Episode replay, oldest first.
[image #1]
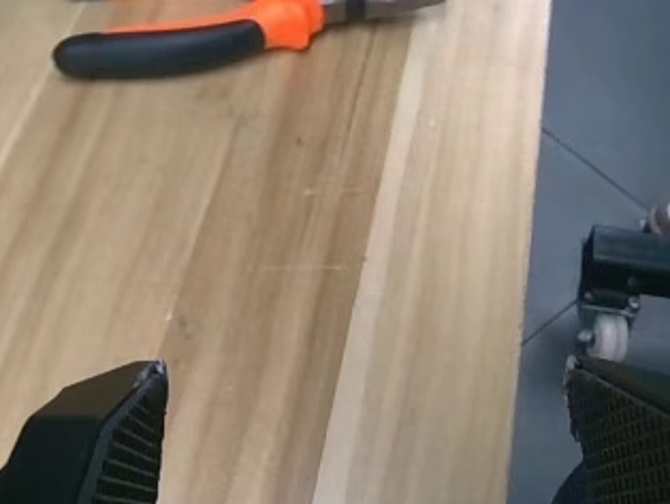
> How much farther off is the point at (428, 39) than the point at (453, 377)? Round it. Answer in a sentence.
Seen from the camera, the point at (428, 39) lies further off than the point at (453, 377) by about 9 cm.
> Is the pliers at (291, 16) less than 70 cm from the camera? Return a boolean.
true
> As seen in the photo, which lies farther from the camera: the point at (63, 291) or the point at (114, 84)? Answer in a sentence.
In this photo, of the point at (63, 291) and the point at (114, 84), the more distant one is the point at (114, 84).
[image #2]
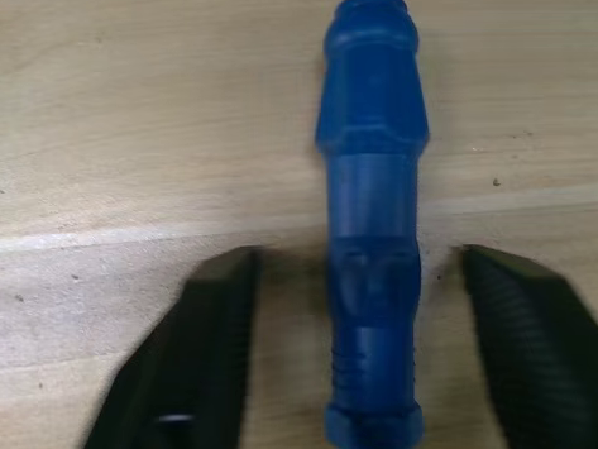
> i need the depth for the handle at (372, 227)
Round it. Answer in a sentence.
Along the camera's viewing axis, the handle at (372, 227) is 9 cm out.
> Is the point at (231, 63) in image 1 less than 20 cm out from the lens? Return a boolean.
false
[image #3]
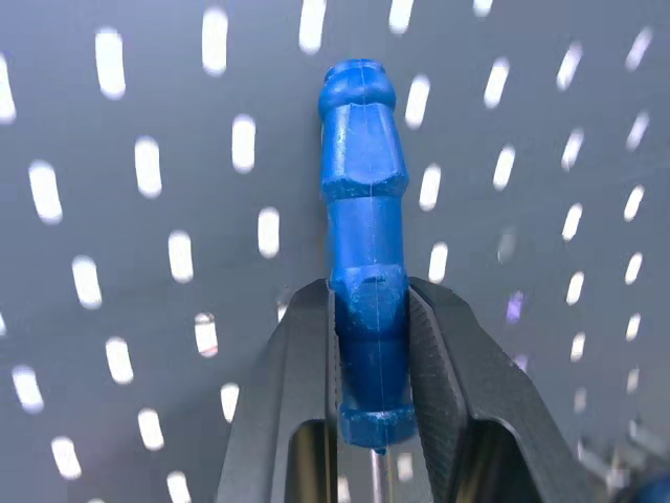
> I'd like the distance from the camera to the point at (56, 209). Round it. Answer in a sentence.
In this image, the depth of the point at (56, 209) is roughly 10 cm.
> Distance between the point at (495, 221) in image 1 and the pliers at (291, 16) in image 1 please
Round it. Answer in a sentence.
The point at (495, 221) in image 1 and the pliers at (291, 16) in image 1 sit about 11 cm from each other.
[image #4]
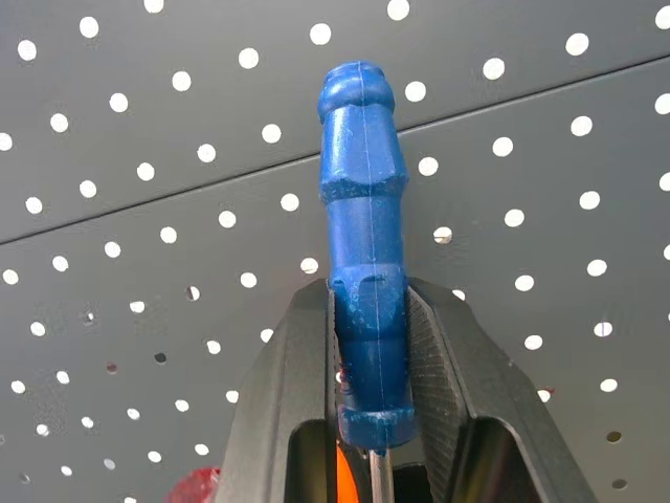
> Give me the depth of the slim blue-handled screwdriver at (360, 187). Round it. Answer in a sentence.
In camera coordinates, the slim blue-handled screwdriver at (360, 187) has a depth of 9 cm.
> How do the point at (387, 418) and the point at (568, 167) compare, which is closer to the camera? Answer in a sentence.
Checking the point at (387, 418) against the point at (568, 167), the one with less depth is the point at (387, 418).
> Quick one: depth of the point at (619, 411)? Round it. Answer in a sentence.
The estimated depth of the point at (619, 411) from the camera is 15 cm.
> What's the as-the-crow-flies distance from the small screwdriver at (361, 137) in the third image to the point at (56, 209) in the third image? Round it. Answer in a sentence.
The actual distance between the small screwdriver at (361, 137) in the third image and the point at (56, 209) in the third image is close to 8 cm.
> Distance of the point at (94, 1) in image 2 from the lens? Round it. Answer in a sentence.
The camera is separated from the point at (94, 1) in image 2 by 12 cm.
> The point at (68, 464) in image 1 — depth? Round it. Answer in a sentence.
Seen from the camera, the point at (68, 464) in image 1 lies at a depth of 7 cm.
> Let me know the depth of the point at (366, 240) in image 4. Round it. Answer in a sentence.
The z-distance from the camera to the point at (366, 240) in image 4 is 9 cm.
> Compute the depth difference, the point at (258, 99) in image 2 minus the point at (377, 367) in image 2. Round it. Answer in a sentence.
Taking the point at (377, 367) in image 2 as the reference, the point at (258, 99) in image 2 is farther away by 2 cm.
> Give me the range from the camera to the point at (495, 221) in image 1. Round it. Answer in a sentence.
From the lens, the point at (495, 221) in image 1 is about 28 cm away.
